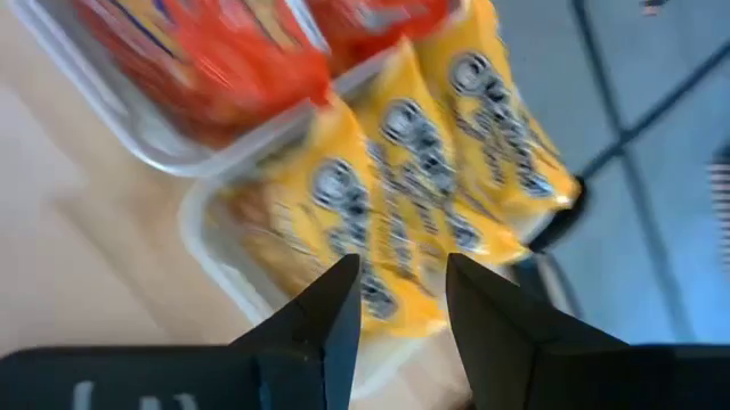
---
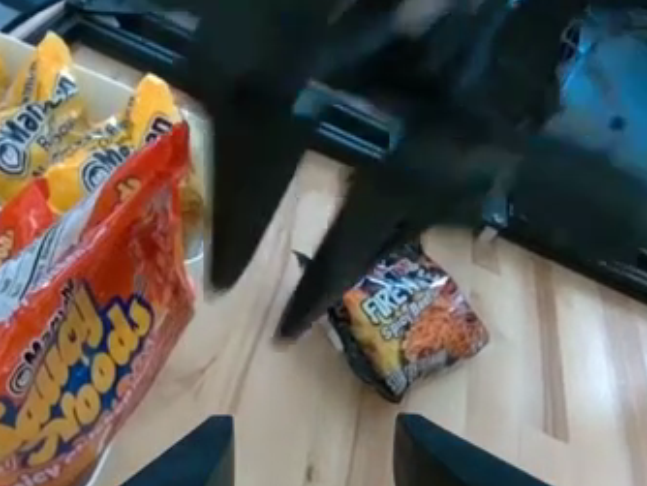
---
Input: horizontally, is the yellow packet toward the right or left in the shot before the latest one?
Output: right
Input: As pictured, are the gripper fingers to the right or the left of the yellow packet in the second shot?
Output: right
